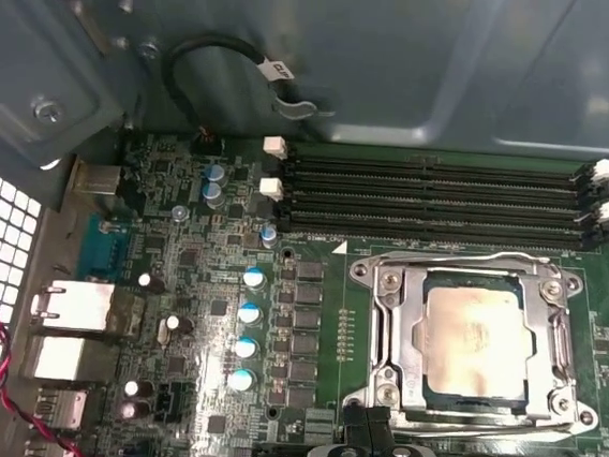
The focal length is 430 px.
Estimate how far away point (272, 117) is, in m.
0.190
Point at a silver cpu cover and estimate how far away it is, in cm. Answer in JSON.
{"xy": [470, 343], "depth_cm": 17.0}
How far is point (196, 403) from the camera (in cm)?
16.7
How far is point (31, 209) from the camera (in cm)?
14.5
